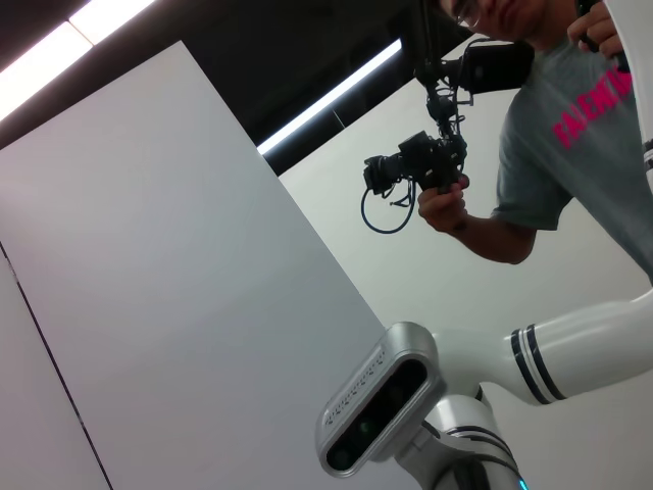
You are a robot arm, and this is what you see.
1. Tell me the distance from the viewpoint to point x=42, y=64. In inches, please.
I'd say 118.9 inches.
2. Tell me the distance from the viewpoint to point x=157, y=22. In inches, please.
I'd say 132.6 inches.
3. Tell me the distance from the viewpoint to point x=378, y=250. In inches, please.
I'd say 94.3 inches.
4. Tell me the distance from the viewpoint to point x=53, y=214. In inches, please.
I'd say 38.4 inches.
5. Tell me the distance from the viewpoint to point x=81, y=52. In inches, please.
I'd say 119.9 inches.
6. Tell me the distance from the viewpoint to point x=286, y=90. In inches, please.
I'd say 165.1 inches.
